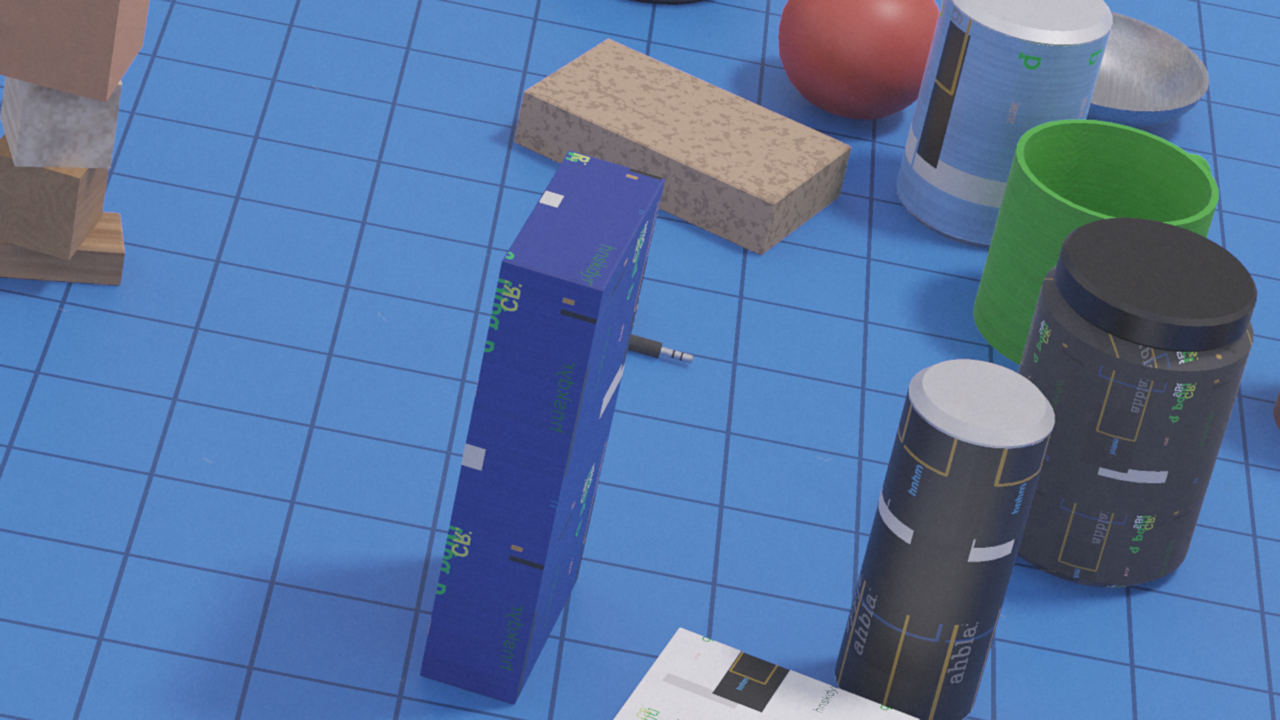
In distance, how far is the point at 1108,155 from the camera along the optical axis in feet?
5.920

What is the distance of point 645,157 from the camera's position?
1819 millimetres

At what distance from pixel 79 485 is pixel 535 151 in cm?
35.3

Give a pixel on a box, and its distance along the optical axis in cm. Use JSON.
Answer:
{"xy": [540, 424], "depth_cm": 144.2}

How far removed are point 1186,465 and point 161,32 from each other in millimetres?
536

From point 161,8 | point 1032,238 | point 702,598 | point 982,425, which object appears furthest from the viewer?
point 161,8

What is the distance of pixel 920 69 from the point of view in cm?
190.1

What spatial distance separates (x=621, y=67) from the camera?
1.874 metres

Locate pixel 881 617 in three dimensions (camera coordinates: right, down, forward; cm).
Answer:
(8.7, 9.3, 151.2)

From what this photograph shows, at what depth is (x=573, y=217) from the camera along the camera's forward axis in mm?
1447

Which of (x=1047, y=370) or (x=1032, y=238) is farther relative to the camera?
(x=1032, y=238)

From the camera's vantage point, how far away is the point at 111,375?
1.635 metres

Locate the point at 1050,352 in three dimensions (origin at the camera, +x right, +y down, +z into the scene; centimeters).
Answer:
(15.7, -0.3, 160.1)

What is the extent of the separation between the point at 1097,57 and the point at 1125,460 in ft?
0.903

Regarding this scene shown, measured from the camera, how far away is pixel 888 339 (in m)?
1.770

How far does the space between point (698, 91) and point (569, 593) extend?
0.372 meters

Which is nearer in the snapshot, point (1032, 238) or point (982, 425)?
point (982, 425)

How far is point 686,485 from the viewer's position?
1.645 metres
